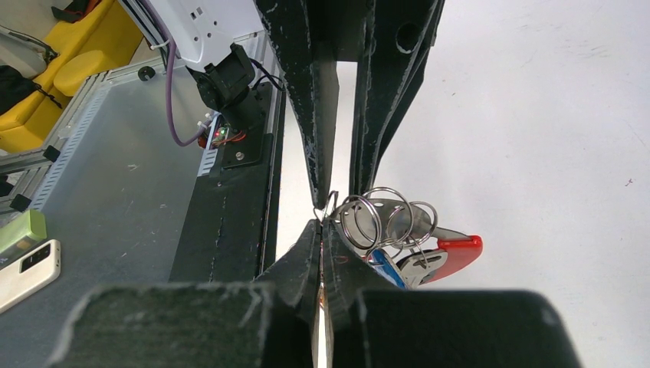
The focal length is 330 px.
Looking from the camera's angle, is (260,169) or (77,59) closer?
(260,169)

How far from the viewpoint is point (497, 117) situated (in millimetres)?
449

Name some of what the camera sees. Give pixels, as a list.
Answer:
- blue-headed key (385, 268)

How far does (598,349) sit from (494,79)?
0.365 m

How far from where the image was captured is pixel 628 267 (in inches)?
12.27

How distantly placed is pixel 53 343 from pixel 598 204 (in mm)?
697

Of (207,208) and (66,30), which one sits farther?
(66,30)

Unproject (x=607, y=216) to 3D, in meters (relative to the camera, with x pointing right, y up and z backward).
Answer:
(0.295, -0.031, -0.342)

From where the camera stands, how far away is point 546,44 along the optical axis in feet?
1.640

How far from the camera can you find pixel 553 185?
37.6 cm

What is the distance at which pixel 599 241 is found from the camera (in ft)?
1.086

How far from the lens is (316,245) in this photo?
10.8 cm

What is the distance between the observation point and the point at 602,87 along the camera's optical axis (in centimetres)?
43.2

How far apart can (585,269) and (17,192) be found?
0.958 meters

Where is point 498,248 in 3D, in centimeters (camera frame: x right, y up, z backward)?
(18.6, -6.6, -35.3)

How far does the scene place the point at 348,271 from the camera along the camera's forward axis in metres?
0.086

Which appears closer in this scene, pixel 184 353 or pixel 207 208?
pixel 184 353

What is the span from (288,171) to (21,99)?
2.388 m
